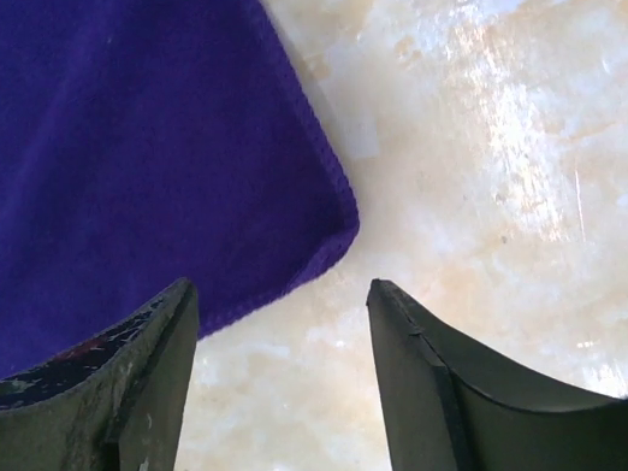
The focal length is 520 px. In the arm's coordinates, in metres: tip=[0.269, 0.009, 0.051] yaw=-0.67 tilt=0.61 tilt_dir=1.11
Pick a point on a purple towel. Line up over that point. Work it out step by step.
Purple towel: at (60, 152)
Where the gripper would land: (302, 247)
Gap right in the image ≈ -0.085 m
Gap up in the image ≈ 0.032 m
Image right, in the arm's axes = (cos(yaw), sin(yaw)) = (cos(-0.67), sin(-0.67)) = (0.784, -0.621)
Image up, in the arm's axes = (-sin(yaw), cos(yaw)) = (0.621, 0.784)
Move = gap right × image right + gap up × image up = -0.085 × (0.784, -0.621) + 0.032 × (0.621, 0.784) = (-0.047, 0.078) m
New position = tip + move = (0.269, 0.009) + (-0.047, 0.078) = (0.222, 0.087) m
Distance to move = √((-0.047)² + 0.078²) = 0.091 m
Already lined up (within 0.02 m)? 0.091 ≥ 0.02, so no
